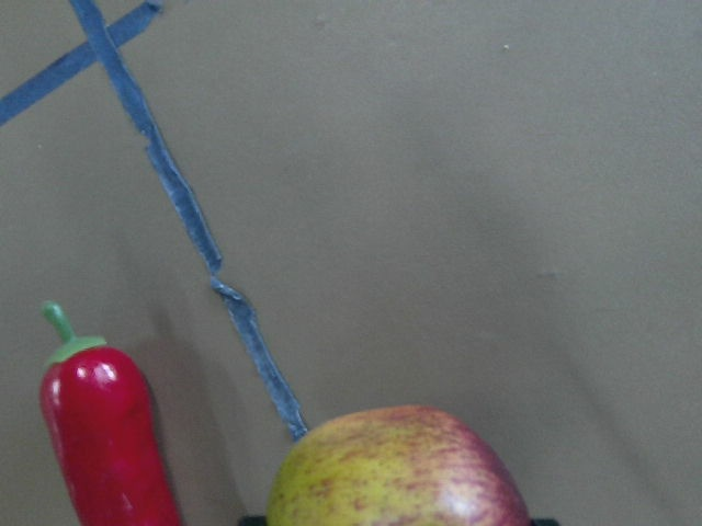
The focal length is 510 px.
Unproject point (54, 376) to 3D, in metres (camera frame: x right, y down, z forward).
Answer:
(-0.108, 0.042, 0.183)

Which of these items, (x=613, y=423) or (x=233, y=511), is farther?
(x=233, y=511)

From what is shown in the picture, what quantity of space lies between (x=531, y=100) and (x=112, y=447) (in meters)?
0.20

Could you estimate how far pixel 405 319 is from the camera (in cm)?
19.3

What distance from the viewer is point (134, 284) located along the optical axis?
21.0cm

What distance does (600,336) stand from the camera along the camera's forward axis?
18.3 centimetres

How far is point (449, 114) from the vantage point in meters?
0.19

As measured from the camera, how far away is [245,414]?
0.663 ft

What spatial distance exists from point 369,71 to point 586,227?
0.10 meters

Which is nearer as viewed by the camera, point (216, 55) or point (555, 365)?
point (555, 365)

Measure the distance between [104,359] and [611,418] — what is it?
185mm

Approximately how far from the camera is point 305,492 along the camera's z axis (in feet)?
0.45

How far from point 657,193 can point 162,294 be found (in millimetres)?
192

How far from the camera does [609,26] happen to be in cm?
18.4

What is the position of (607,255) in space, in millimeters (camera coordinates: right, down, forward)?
(92, -2, 183)

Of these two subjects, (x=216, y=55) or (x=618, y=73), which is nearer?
(x=618, y=73)

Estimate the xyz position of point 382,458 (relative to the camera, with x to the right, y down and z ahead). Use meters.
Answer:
(0.008, 0.054, 0.138)

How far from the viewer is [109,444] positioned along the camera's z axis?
0.18 meters

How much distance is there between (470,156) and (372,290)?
0.06 m

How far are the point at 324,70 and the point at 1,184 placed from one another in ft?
0.49

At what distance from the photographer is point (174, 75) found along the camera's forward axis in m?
0.21
